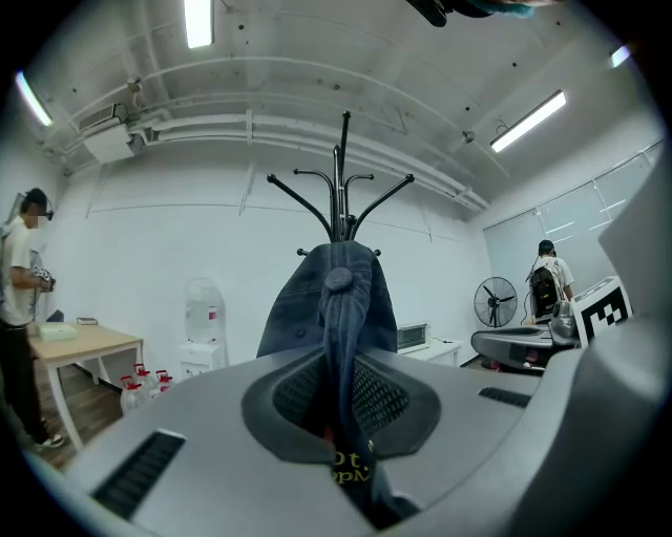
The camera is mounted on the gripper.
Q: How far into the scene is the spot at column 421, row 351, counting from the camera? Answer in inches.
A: About 47.3 in
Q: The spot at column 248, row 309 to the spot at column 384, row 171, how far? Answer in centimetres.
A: About 220.8 cm
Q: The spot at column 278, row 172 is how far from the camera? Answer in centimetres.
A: About 171.0 cm
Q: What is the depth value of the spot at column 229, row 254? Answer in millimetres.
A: About 1381 mm
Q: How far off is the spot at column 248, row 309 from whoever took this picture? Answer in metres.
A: About 1.337 m
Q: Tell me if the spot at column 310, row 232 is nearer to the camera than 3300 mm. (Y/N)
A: Y
